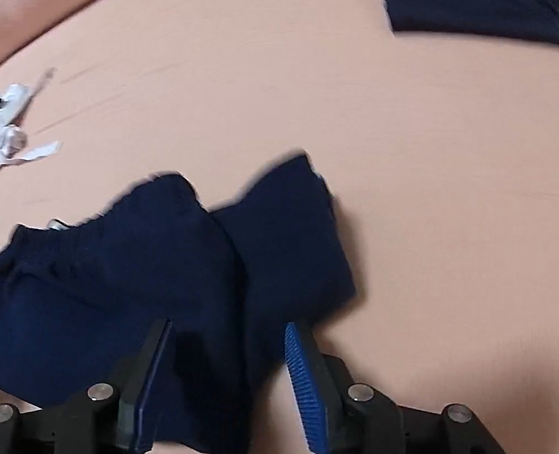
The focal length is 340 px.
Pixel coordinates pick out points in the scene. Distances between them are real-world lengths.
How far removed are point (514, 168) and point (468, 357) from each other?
10.7 centimetres

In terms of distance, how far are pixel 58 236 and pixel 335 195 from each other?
0.490ft

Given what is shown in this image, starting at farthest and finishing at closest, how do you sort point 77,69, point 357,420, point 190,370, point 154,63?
1. point 77,69
2. point 154,63
3. point 190,370
4. point 357,420

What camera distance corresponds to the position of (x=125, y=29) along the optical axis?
1.353ft

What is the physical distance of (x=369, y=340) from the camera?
13.6cm

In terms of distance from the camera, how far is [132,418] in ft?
0.20

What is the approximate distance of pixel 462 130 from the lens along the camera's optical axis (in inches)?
7.00

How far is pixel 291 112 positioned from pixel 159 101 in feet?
0.42

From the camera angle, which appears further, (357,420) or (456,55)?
(456,55)

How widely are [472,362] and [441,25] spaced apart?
254 millimetres

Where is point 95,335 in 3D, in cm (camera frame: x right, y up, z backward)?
(-8.4, -5.0, -13.4)

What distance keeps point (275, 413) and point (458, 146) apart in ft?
0.55

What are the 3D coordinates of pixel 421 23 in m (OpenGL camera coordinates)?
(0.125, 0.169, -0.231)

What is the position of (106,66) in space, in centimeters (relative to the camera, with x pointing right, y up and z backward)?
(-21.0, 20.9, -35.6)

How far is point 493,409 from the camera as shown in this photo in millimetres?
107

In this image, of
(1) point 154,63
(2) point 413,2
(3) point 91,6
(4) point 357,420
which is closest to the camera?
(4) point 357,420

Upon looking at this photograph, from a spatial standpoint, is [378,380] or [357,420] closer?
[357,420]

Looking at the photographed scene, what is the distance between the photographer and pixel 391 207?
16.5cm

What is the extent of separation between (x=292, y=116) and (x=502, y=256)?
0.15 metres

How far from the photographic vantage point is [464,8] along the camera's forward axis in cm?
22.2

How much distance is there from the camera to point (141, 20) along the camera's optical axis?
41.1 centimetres

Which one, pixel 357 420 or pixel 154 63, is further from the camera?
pixel 154 63

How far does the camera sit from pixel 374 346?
13.5 cm
